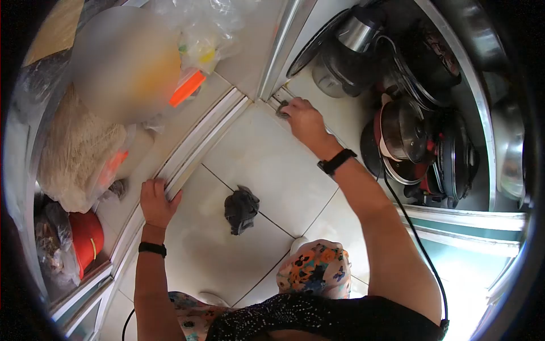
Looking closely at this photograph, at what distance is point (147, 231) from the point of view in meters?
0.323

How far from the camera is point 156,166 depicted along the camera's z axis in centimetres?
38.1

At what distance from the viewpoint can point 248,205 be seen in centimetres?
53.3

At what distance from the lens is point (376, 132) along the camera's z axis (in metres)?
0.381

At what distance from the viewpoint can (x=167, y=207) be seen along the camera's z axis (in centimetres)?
36.1

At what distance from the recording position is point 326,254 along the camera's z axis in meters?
0.262

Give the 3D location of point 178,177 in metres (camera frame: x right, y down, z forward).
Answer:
(-0.231, 0.036, 0.395)

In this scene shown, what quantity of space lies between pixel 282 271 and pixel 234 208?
288 mm

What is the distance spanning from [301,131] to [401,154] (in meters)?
0.276

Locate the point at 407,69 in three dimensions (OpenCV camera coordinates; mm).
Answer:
(373, -257, 313)

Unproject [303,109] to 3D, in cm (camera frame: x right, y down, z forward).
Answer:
(7.3, -12.2, 37.7)

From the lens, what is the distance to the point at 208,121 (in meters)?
0.411

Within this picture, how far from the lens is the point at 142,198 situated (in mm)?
343

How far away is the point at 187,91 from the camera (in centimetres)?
28.3
